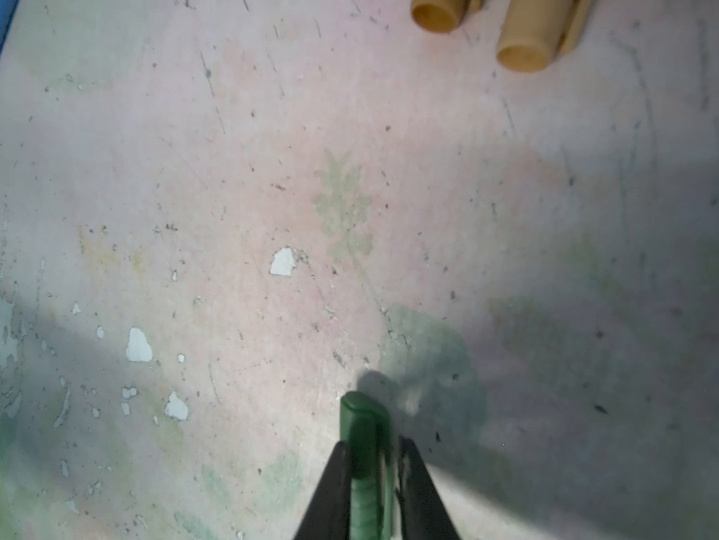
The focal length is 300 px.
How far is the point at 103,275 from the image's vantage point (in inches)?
6.42

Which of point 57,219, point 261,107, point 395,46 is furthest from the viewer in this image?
point 57,219

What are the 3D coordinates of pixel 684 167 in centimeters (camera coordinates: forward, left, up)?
(6.7, -7.4, 2.2)

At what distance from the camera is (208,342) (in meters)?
0.135

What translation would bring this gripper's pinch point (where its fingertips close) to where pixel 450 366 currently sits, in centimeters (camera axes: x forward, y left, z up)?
(0.0, -2.6, 2.6)

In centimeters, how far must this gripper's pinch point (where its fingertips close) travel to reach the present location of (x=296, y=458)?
4.3

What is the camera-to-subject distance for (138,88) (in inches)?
5.46

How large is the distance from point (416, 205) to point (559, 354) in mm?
56

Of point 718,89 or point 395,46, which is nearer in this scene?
point 718,89

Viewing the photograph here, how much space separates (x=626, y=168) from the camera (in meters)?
0.071

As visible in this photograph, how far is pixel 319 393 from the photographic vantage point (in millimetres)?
113

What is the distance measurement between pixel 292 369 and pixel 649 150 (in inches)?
4.80

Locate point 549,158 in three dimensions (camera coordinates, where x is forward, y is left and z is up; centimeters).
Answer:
(7.7, -4.9, 2.7)

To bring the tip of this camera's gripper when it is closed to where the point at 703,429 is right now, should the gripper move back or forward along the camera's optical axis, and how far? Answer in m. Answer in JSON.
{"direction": "back", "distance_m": 0.024}

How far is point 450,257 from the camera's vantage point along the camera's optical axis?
0.090m

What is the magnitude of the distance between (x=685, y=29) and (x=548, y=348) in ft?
0.241

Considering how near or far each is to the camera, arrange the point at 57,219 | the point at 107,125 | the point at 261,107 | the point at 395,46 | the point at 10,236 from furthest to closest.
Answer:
the point at 10,236 > the point at 57,219 > the point at 107,125 > the point at 261,107 > the point at 395,46

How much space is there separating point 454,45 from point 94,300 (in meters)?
0.202

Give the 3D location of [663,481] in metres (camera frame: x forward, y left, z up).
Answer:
(0.072, -0.078, -0.050)

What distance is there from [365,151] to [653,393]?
3.90 inches

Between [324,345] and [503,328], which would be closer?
[503,328]

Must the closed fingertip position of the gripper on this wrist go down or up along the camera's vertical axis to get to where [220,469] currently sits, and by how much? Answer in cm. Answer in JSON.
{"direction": "down", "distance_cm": 3.2}

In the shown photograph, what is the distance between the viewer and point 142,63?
13.6 cm

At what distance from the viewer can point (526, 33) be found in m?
0.069

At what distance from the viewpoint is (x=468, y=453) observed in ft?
0.301

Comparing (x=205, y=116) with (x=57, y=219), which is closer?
(x=205, y=116)
